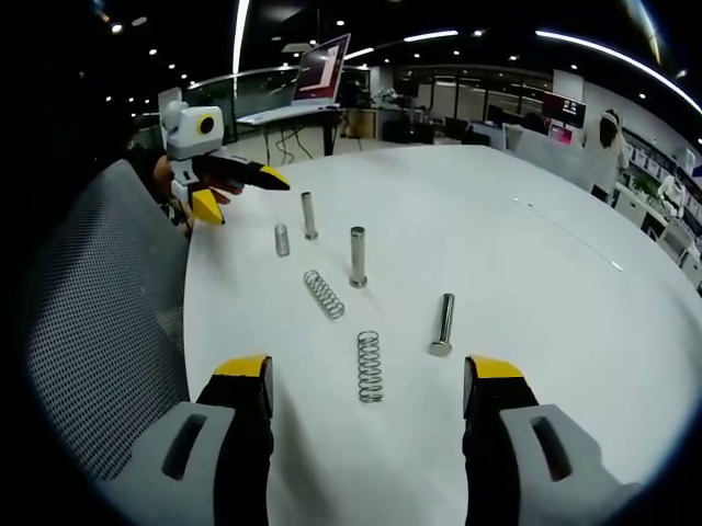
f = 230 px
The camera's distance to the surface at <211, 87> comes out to 2.83 m.
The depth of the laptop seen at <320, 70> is 0.57 m.
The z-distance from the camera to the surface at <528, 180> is 0.55 m.
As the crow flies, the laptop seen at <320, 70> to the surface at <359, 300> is 0.76 m.
